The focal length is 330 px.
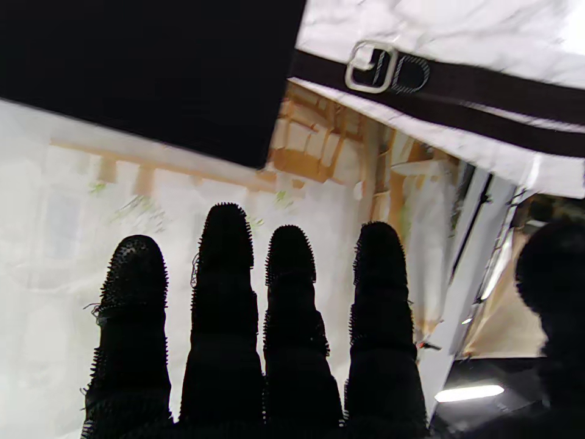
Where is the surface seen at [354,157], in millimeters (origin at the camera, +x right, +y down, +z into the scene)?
(169, -169, 908)

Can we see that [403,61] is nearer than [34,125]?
Yes

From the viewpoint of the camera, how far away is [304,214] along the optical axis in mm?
797

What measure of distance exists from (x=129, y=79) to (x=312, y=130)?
27.37 inches

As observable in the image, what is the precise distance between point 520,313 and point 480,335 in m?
0.423

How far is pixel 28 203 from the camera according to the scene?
0.460 meters

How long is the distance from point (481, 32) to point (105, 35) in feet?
0.872

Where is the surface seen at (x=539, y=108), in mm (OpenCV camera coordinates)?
(241, -108, 324)

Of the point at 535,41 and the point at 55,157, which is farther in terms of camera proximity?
the point at 55,157

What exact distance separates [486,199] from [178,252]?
4.689ft

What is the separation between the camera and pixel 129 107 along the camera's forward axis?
0.114m

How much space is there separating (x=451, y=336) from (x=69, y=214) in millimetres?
2329

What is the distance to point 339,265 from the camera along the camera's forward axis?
0.912 metres

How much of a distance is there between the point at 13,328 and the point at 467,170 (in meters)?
1.631

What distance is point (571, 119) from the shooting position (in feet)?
1.062

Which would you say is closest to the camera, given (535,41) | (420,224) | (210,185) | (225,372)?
(225,372)

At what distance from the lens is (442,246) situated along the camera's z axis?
1.368 meters

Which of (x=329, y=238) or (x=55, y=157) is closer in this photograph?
(x=55, y=157)

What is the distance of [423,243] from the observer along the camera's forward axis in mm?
1290

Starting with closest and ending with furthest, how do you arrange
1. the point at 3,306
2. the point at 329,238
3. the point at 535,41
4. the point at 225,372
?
the point at 225,372 < the point at 535,41 < the point at 3,306 < the point at 329,238

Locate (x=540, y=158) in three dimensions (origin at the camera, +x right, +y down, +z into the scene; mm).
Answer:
(427, -104, 572)

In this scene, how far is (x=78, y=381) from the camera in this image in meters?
0.519

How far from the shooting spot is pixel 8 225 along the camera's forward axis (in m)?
0.450
